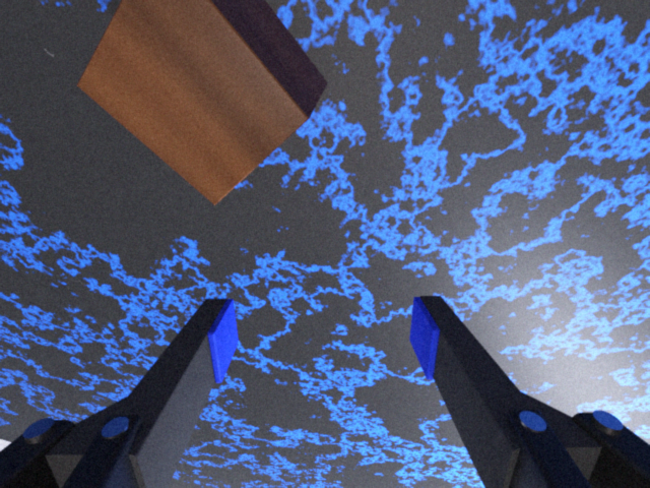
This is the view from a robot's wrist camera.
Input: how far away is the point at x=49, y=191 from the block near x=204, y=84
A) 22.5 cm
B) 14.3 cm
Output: B)
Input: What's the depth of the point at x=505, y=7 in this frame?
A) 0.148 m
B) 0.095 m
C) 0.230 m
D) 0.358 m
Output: B)
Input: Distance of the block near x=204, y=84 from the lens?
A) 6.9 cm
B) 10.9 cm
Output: A)
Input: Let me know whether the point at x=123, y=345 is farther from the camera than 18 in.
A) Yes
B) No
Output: B)
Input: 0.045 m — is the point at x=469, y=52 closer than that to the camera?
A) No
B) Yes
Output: A)
